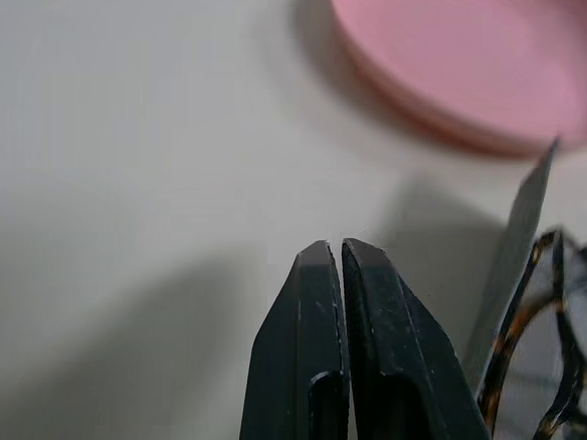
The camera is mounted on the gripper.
So how far is the spot at pixel x=103, y=352 from the spot at pixel x=276, y=121 (centimeters)?
12.1
What's the distance to the spot at pixel x=326, y=49 from the camera position (centimeters)?
22.1
Between the spot at pixel x=103, y=352 and the spot at pixel x=276, y=121, what's closest to the camera?
spot at pixel x=103, y=352
How much distance separates the camera from the spot at pixel x=320, y=349 (centimeters)?
6.2
